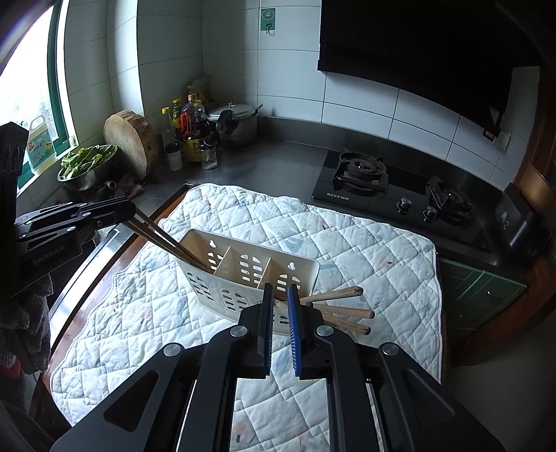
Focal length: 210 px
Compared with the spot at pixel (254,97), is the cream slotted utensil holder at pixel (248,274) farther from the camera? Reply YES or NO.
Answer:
NO
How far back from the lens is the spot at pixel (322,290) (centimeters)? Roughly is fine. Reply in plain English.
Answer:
The spot at pixel (322,290) is at a depth of 40 cm.
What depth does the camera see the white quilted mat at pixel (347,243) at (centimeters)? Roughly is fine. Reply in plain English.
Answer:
The camera is separated from the white quilted mat at pixel (347,243) by 49 cm.
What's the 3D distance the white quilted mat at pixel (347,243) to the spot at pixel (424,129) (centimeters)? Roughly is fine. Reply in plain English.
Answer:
The 3D distance between the white quilted mat at pixel (347,243) and the spot at pixel (424,129) comes to 76 cm.
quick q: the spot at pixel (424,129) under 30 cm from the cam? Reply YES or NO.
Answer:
NO
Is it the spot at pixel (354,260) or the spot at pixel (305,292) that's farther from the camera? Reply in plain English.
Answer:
When the spot at pixel (354,260) and the spot at pixel (305,292) are compared by camera distance, the farther is the spot at pixel (354,260).
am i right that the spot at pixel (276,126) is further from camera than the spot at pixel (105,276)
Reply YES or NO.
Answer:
YES
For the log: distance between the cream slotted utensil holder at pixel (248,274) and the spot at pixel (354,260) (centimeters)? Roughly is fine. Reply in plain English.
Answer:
The distance of the cream slotted utensil holder at pixel (248,274) from the spot at pixel (354,260) is about 24 cm.
